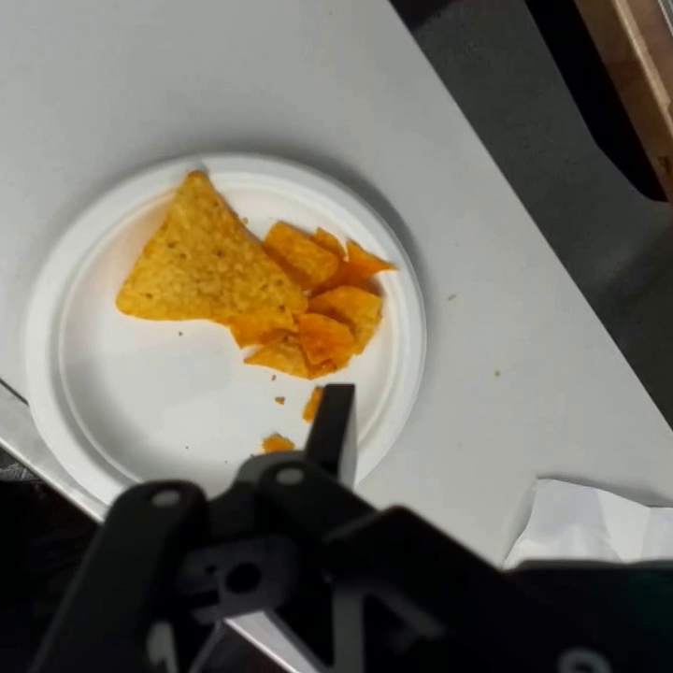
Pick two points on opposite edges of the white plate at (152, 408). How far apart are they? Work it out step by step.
Real size ~ 15.0 cm
Edge pixels: (23, 344), (422, 302)
Size in pixels = sqrt((422 - 23)**2 + (344 - 302)**2) = 401 px
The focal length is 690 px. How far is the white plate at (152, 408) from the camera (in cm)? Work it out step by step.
Distance = focal length * real size / size in pixels = 690 * 15.0 / 401 = 25.8 cm
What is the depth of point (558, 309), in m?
0.326
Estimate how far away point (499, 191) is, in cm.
30.2
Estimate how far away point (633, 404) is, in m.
0.355
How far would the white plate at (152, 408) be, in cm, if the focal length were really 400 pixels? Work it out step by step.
Distance = focal length * real size / size in pixels = 400 * 15.0 / 401 = 15.0 cm
